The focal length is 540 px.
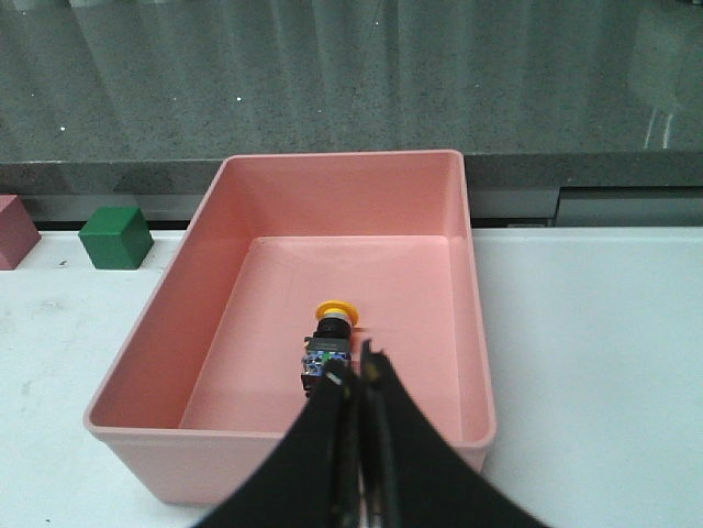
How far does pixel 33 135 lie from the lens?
63.3 centimetres

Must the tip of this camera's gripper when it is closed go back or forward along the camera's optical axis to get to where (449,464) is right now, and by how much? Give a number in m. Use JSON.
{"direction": "back", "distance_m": 0.042}

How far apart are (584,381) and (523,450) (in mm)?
84

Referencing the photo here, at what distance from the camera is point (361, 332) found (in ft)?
1.594

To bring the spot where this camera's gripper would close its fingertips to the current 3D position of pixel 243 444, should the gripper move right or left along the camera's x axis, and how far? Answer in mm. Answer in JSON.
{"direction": "left", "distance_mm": 62}

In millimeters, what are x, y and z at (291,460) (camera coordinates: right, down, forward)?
(-8, 29, 76)

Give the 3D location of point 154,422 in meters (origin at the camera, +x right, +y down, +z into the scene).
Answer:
(-0.138, 0.122, 0.388)

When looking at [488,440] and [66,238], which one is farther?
[66,238]

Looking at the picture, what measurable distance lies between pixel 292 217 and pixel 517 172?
0.236 m

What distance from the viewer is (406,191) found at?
0.549m

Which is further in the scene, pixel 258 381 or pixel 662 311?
pixel 662 311

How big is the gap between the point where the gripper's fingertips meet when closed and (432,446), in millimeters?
39

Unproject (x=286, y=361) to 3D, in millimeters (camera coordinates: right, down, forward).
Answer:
(-53, 95, 467)

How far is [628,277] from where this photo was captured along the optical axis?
51.6cm

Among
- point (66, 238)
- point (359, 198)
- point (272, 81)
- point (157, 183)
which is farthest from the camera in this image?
point (272, 81)

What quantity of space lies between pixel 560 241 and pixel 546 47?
305 millimetres

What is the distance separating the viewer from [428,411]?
419 mm

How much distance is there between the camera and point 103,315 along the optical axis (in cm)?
53.2

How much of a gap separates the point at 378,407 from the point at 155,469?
302mm

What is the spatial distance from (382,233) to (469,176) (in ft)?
0.357

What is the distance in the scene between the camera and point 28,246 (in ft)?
2.036

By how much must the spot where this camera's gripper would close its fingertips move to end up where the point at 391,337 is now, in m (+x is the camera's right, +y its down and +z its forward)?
(0.036, 0.044, 0.362)

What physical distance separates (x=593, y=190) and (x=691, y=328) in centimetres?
16.5

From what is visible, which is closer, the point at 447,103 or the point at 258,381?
the point at 258,381

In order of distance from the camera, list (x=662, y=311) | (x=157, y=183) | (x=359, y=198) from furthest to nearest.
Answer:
(x=157, y=183)
(x=359, y=198)
(x=662, y=311)

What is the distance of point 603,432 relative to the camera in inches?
15.66

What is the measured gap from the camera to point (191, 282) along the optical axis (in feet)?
1.487
